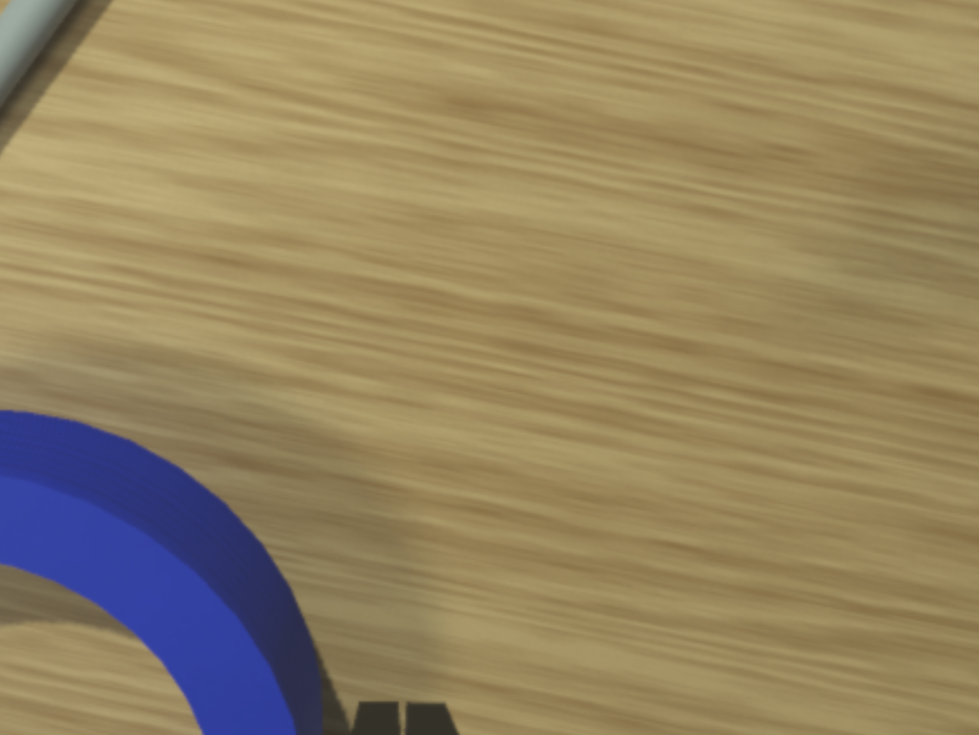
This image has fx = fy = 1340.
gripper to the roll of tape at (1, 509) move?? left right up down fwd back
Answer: 5.5 cm left, 0.1 cm up, 4.7 cm forward
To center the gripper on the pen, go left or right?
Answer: left
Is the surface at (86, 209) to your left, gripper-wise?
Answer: yes
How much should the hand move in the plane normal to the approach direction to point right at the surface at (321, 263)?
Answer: 0.9 cm left, 3.0 cm up
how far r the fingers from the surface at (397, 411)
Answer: around 6.6 cm
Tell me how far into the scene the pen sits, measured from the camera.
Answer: around 19.0 cm
